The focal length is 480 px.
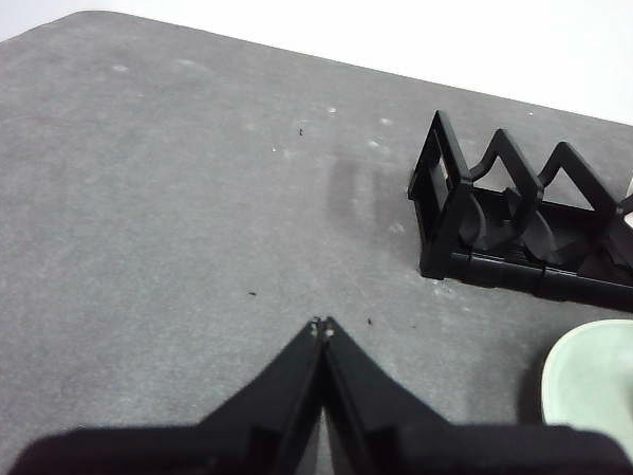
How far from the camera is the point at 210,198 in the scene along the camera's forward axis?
35.9 cm

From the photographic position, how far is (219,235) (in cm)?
32.6

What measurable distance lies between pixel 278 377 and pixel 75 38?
618mm

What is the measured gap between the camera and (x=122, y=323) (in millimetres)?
253

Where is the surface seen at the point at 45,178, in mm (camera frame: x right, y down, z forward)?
(-191, -42, 343)

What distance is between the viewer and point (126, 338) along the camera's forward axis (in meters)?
0.246

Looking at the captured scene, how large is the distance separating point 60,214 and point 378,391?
28.9 centimetres

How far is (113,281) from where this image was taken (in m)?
0.275

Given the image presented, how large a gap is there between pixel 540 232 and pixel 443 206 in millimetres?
90

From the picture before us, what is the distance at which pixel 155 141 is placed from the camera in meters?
0.413

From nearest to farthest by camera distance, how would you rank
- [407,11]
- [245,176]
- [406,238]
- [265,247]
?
1. [265,247]
2. [406,238]
3. [245,176]
4. [407,11]

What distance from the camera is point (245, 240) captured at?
0.327m

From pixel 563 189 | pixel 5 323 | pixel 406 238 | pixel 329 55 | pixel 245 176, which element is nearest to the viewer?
pixel 5 323

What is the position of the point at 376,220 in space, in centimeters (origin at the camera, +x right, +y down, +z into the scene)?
(4.8, -1.3, 37.8)

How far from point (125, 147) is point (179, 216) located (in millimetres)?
103

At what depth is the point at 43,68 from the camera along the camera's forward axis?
491 millimetres

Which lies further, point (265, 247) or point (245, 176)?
point (245, 176)

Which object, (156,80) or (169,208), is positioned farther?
(156,80)

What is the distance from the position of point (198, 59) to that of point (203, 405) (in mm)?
488

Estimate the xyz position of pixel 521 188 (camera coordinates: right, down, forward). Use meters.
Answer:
(0.140, -0.033, 0.327)

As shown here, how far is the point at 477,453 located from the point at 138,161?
0.374 meters

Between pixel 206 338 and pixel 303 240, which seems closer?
pixel 206 338

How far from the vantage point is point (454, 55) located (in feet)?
2.261
